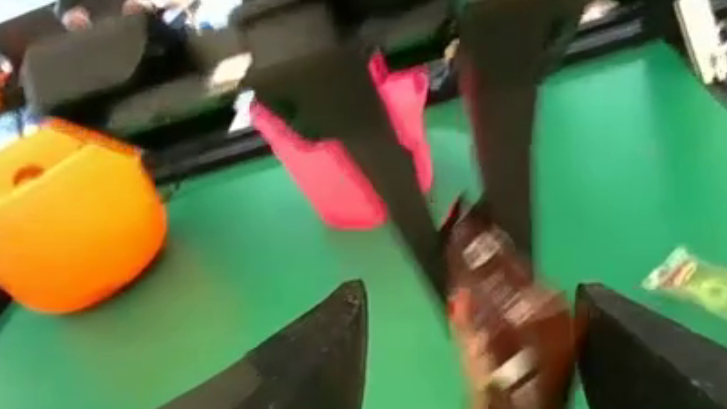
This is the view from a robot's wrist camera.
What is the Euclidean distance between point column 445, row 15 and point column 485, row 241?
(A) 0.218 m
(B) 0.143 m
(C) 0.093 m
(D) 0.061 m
D
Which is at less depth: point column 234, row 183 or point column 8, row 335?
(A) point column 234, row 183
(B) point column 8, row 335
B
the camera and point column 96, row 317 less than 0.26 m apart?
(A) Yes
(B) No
B
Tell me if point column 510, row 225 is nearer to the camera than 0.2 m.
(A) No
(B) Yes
B
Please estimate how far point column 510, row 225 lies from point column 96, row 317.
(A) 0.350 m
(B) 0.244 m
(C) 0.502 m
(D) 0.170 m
C
